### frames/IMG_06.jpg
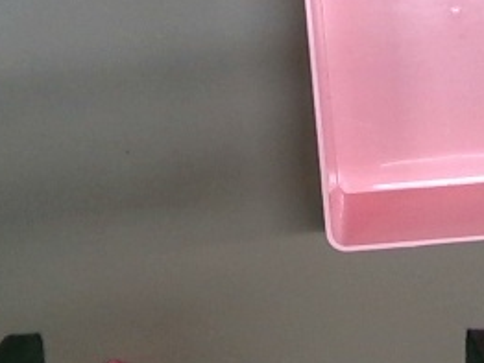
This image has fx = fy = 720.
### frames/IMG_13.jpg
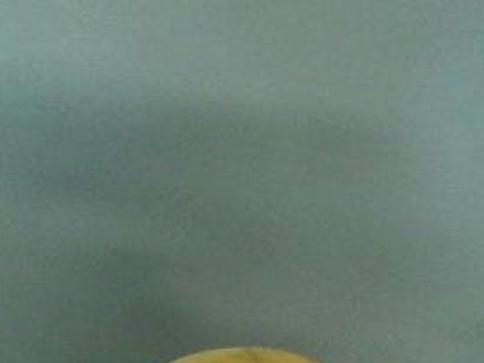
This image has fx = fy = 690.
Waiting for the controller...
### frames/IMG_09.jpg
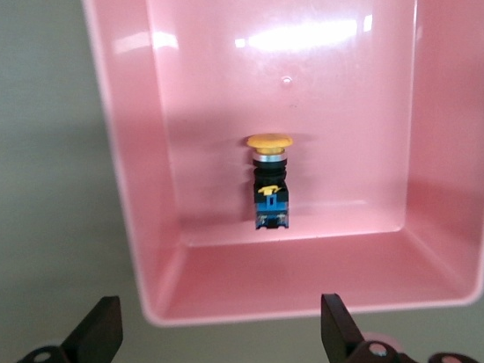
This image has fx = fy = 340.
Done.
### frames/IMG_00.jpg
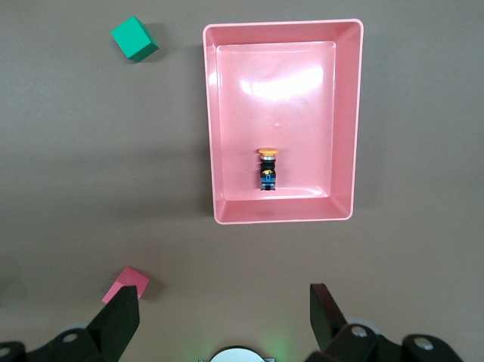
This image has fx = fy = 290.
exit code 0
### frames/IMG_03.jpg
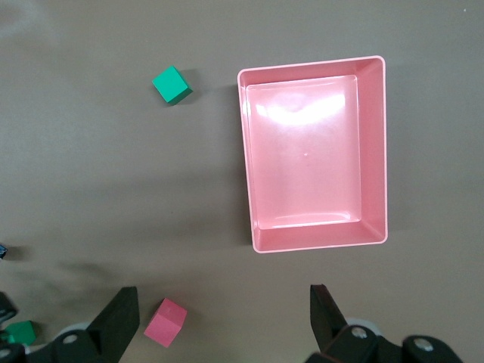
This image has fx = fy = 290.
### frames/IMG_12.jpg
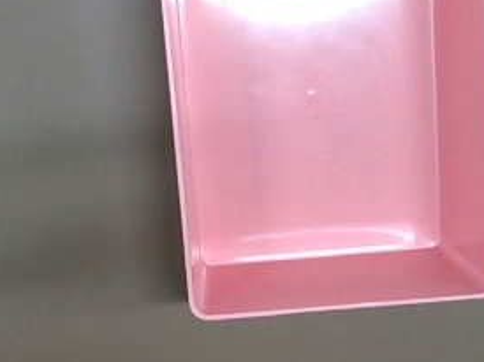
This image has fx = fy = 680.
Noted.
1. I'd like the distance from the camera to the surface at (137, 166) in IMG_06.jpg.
about 64.3 centimetres
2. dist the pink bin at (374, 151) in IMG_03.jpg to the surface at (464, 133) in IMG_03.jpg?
about 21.1 centimetres
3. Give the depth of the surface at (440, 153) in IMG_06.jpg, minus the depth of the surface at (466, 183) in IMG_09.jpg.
37.0 centimetres
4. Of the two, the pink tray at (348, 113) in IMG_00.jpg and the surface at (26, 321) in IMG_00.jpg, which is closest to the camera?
the pink tray at (348, 113) in IMG_00.jpg
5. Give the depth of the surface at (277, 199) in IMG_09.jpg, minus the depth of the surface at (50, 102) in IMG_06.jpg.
-34.6 centimetres
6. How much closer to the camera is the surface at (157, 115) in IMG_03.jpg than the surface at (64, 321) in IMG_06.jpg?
10.7 centimetres
